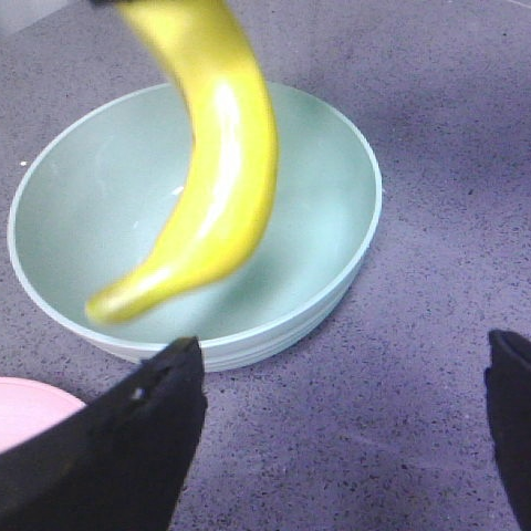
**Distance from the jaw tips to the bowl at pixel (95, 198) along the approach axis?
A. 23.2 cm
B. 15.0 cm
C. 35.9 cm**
A

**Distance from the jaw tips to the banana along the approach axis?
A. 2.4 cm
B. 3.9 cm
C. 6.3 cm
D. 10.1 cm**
D

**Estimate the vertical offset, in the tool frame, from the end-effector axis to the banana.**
Up by 0.3 cm

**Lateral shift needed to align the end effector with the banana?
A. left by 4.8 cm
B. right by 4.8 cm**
A

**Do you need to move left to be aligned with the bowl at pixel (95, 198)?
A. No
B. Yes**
B

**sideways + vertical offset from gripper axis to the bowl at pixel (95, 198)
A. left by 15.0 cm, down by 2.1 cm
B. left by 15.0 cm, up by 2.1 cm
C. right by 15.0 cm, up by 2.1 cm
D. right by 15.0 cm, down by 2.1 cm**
A

